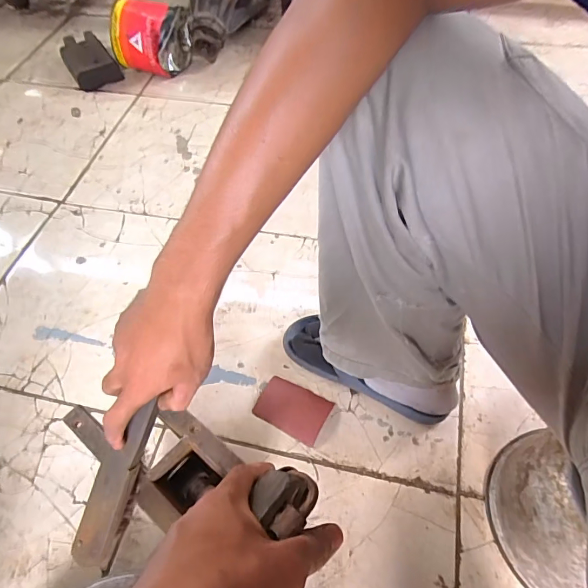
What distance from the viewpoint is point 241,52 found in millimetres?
1238

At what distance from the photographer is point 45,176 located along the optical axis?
36.45 inches

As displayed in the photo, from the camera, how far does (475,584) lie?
48.0 cm

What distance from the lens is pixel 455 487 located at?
0.546 metres

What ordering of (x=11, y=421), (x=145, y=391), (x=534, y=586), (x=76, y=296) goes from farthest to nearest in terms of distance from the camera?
1. (x=76, y=296)
2. (x=11, y=421)
3. (x=534, y=586)
4. (x=145, y=391)

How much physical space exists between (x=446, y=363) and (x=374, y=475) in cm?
18.9

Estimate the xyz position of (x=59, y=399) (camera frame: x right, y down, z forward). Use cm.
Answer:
(-35.7, 16.1, 61.9)

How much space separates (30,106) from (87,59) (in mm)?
187

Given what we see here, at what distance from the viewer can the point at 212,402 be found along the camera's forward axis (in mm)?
612

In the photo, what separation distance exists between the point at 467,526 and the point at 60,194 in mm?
950

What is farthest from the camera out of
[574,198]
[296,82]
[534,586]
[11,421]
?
[11,421]

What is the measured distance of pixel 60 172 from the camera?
930 millimetres

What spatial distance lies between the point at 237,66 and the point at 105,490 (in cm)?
116.2

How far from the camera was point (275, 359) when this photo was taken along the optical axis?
26.17 inches

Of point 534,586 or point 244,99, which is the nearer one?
point 244,99

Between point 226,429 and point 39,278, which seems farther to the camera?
point 39,278

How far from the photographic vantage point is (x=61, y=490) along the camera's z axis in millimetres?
539

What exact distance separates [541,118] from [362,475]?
452 mm

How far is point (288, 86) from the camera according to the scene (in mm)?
248

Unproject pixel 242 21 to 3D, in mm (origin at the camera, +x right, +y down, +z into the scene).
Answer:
(-145, -749, 1227)

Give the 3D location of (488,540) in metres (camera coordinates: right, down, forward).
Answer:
(0.236, 0.301, 0.509)

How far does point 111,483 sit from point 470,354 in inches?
20.80

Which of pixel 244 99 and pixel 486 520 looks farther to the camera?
pixel 486 520
